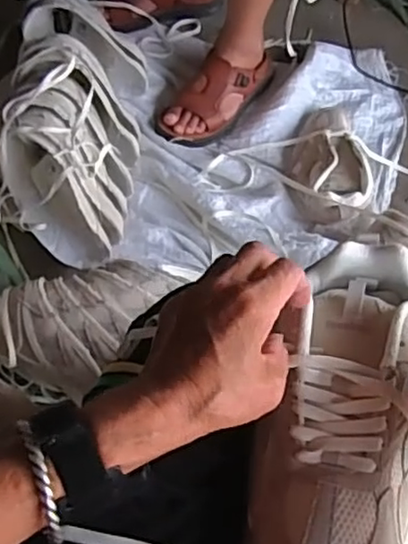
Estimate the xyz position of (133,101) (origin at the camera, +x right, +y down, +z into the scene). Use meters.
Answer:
(-0.141, -0.347, 1.290)

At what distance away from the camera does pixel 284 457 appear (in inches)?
16.08

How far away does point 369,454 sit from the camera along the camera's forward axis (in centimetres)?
39.0

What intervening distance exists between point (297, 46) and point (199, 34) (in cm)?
24.0

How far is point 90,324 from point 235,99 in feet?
1.94

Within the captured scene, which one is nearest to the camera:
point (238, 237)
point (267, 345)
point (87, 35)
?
point (267, 345)

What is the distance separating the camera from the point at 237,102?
49.22 inches

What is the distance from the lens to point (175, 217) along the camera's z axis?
1154 millimetres

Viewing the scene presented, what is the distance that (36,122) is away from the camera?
1059mm

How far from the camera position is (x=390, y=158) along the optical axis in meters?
1.25

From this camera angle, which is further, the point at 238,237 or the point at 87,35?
the point at 87,35

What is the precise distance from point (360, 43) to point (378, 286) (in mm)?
1054

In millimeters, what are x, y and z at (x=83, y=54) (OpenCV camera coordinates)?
(-217, -396, 1156)

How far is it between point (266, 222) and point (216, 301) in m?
0.77

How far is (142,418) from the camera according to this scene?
308mm

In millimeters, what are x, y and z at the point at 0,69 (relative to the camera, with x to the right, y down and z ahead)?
(-430, -431, 1359)

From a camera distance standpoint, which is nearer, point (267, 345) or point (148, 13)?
point (267, 345)

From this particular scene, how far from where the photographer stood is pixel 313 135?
3.984 ft

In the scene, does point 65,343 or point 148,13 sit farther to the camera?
point 148,13

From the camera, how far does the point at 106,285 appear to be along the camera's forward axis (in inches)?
35.75

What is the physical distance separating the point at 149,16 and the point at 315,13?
14.53 inches

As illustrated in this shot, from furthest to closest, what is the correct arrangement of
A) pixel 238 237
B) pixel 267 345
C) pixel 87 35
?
pixel 87 35 → pixel 238 237 → pixel 267 345

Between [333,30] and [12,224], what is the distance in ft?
2.71
